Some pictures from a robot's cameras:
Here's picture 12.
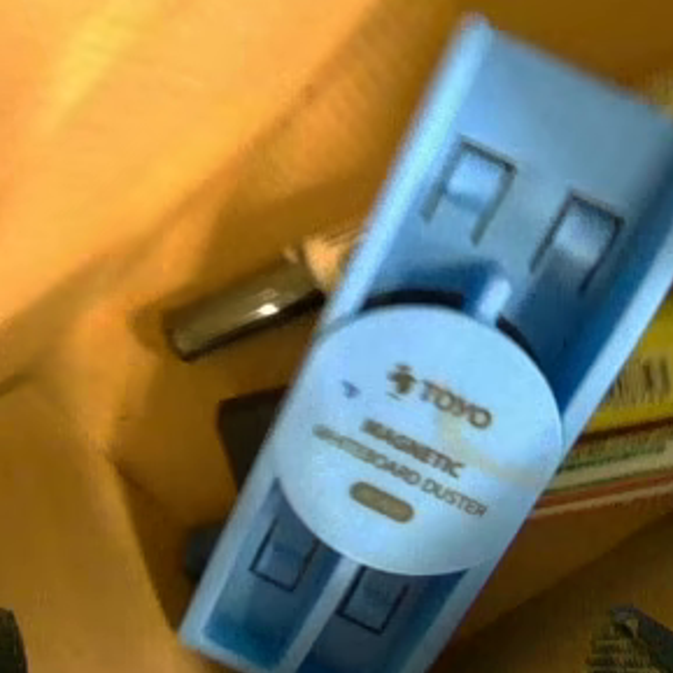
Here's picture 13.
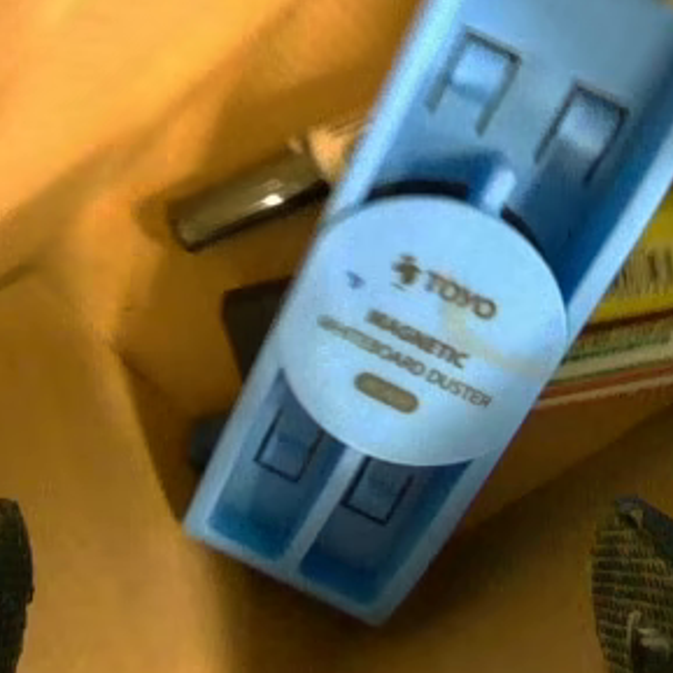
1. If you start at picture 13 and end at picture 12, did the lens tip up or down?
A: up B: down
A
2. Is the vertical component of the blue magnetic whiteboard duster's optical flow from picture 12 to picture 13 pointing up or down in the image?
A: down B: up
B
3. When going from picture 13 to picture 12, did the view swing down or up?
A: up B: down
A
